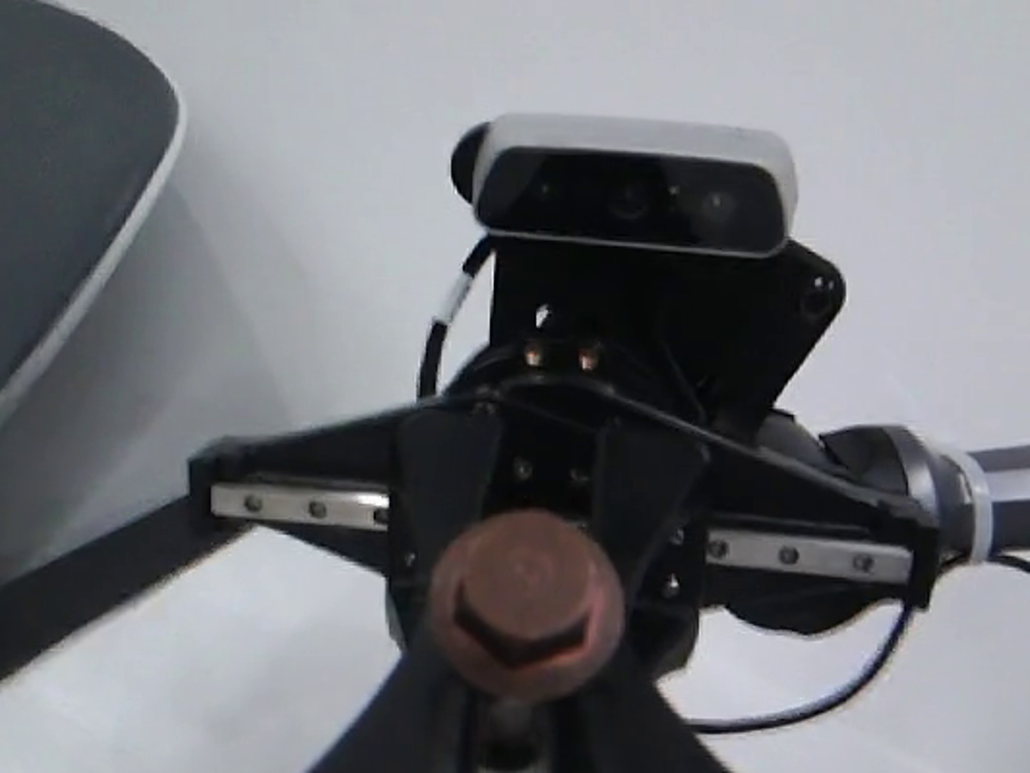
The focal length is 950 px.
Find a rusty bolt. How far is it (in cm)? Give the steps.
Position in the image: (521, 603)
Edges: (457, 537), (596, 675)
Size in pixels = √((596 − 457)² + (675 − 537)²) = 196 px
Real size ≈ 1.9 cm
Distance from the camera = focal length × real size ÷ size in pixels = 950 × 1.9 ÷ 196 = 9.2 cm
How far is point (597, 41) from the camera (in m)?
0.614
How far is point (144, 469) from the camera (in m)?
0.805
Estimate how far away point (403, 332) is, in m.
0.714
